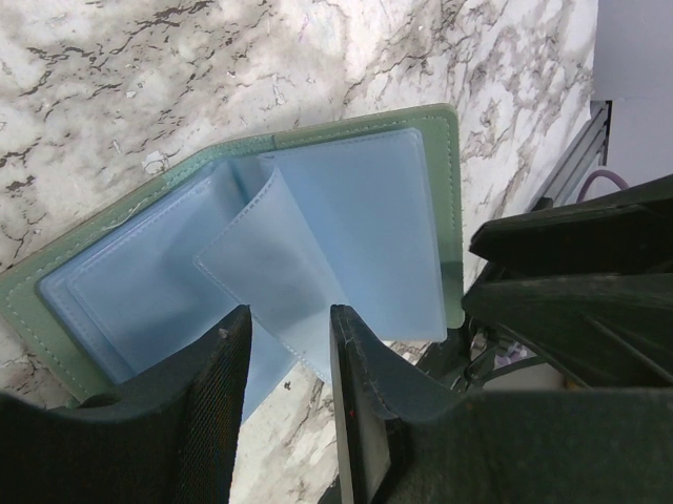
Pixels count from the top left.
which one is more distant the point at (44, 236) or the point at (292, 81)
the point at (292, 81)
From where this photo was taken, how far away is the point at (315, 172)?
14.4 centimetres
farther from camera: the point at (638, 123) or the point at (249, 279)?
the point at (638, 123)
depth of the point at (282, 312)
15.2 centimetres
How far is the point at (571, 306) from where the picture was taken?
15.0 centimetres
